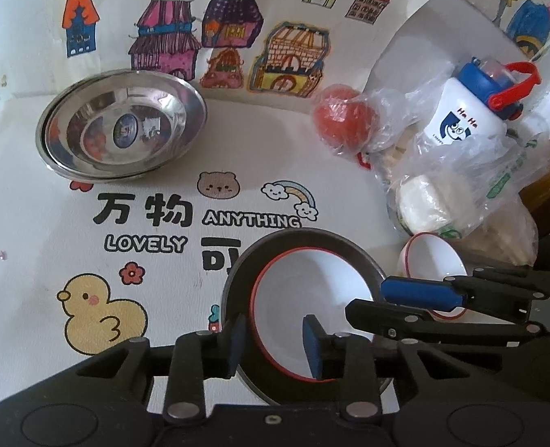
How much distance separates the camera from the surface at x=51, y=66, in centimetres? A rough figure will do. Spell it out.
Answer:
twenty-five centimetres
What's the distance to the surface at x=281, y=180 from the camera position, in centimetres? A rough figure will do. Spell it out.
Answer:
thirty centimetres
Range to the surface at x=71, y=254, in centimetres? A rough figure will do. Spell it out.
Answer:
twenty centimetres
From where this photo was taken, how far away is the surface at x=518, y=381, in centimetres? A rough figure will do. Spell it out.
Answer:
seven centimetres
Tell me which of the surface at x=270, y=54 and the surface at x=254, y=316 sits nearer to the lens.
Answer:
the surface at x=254, y=316
